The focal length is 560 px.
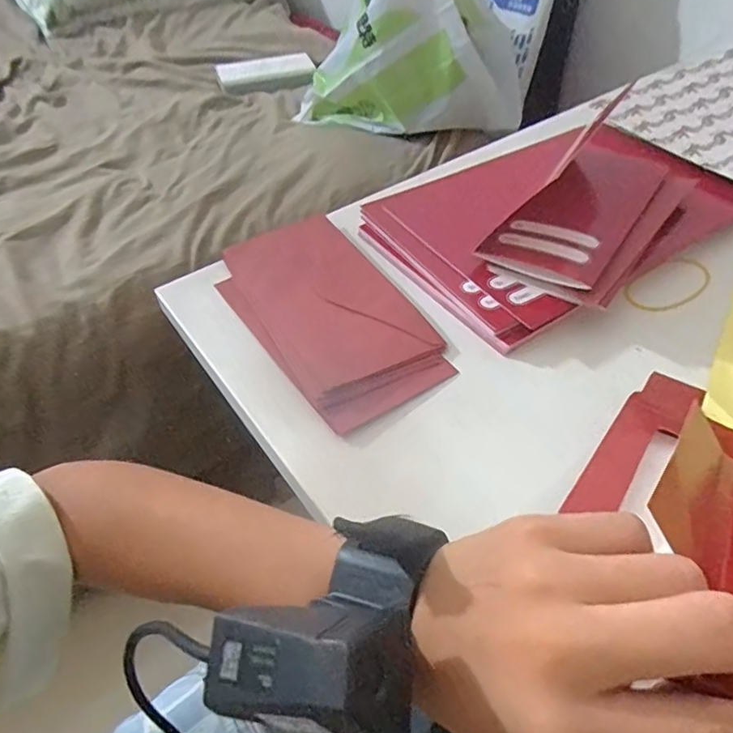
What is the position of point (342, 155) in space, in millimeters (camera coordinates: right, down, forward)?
(-33, -286, 759)

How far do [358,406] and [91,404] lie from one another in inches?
15.47

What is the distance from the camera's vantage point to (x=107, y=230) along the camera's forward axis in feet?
2.276

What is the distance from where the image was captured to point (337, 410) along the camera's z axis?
33.7 centimetres

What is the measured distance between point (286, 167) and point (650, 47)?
53.2cm

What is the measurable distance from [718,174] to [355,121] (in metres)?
0.527

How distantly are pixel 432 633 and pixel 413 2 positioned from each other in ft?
2.416

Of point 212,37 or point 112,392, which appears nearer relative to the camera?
point 112,392

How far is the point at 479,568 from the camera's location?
173mm

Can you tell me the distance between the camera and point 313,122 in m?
0.860

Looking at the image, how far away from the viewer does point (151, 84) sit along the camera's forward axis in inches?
38.34

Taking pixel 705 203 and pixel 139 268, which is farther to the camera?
pixel 139 268

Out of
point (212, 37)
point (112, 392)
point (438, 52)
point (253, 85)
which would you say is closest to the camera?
point (112, 392)

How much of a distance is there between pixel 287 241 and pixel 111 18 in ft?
3.379

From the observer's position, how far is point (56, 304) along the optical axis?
600 millimetres

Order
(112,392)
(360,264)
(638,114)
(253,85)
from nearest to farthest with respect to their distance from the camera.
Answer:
(360,264) < (638,114) < (112,392) < (253,85)

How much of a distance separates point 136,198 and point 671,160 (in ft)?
2.056

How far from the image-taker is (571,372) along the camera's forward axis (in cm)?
36.3

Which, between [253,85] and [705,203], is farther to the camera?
[253,85]

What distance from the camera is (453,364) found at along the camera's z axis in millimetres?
369

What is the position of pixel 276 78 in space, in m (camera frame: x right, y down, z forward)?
(-0.155, -0.494, 0.961)

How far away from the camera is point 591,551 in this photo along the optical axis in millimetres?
160

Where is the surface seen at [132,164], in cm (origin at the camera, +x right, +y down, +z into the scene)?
(-34.0, -29.4, 80.9)
